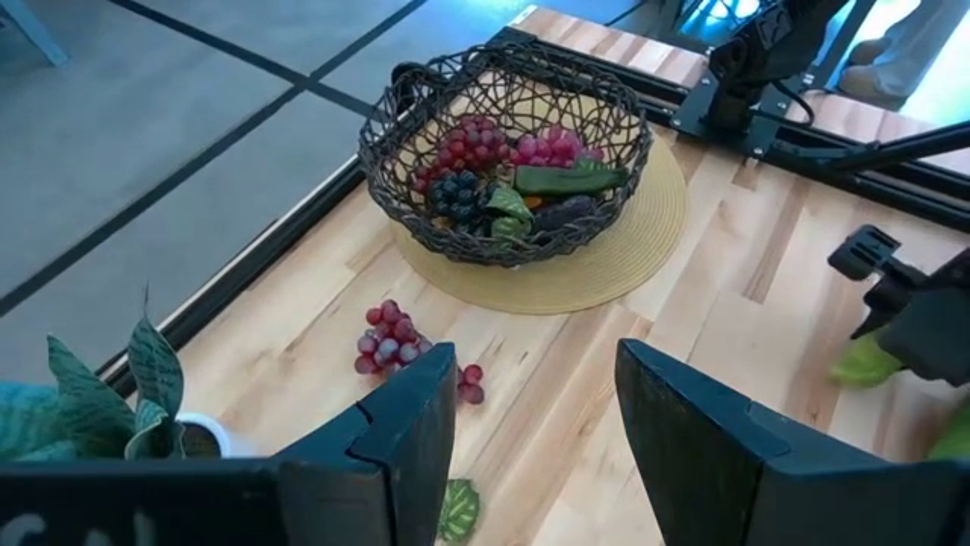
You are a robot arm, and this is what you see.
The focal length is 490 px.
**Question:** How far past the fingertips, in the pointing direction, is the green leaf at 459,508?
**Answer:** approximately 21.8 centimetres

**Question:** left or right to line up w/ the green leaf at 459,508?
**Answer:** left

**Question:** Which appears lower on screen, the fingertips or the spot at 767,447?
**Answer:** the spot at 767,447

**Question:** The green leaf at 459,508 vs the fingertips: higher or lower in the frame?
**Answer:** lower

